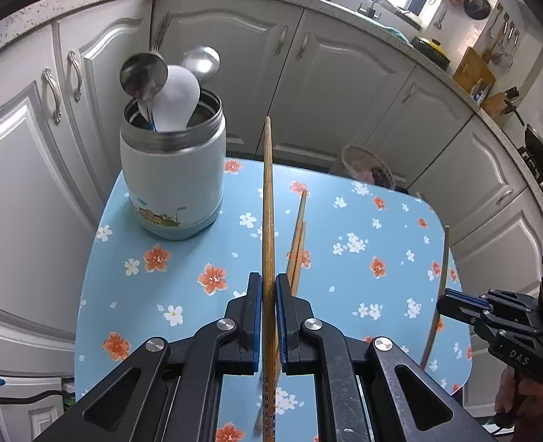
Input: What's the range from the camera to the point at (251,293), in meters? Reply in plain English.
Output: From the lens, the point at (251,293) is about 0.100 meters away.
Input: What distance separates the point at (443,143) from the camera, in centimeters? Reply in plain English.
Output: Seen from the camera, the point at (443,143) lies at a depth of 88.1 centimeters.
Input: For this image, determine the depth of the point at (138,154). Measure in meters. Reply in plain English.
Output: Measured from the camera, the point at (138,154) is 0.138 meters away.
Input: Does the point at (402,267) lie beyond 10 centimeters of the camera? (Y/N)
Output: Y
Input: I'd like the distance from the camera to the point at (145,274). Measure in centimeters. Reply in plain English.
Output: Measured from the camera, the point at (145,274) is 19.9 centimeters away.
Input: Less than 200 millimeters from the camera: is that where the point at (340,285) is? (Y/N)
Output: N
